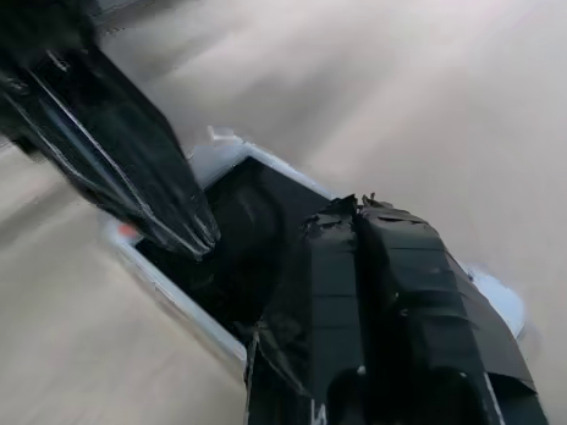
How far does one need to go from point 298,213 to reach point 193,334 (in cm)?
4.7

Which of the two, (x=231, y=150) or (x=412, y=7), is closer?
(x=231, y=150)

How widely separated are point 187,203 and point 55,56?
0.051m

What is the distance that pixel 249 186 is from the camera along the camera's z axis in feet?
0.533

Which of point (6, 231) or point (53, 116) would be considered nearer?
point (53, 116)

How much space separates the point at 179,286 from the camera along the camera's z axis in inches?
5.57

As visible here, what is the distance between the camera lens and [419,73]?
7.77 inches

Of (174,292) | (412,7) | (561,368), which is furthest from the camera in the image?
(412,7)

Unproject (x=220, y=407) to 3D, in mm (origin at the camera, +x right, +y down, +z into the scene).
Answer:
(-15, 48, 123)

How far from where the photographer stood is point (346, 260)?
0.071 metres

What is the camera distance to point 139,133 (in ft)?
0.430

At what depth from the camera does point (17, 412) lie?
0.421 ft

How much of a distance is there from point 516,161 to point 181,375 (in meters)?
0.126

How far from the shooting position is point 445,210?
0.152 meters

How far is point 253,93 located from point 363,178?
0.216 ft

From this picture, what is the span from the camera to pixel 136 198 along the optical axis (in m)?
0.127

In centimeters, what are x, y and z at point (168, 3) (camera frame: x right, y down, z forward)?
(-4.2, -7.7, 17.4)

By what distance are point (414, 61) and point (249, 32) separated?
81 millimetres

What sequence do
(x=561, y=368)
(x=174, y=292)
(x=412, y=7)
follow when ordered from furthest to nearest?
(x=412, y=7) > (x=174, y=292) > (x=561, y=368)

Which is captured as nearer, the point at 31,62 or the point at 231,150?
the point at 31,62

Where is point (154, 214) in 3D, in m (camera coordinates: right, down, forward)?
(-0.034, 0.000, 0.129)

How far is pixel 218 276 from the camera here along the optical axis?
14.0cm

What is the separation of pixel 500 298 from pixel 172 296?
9.1 centimetres
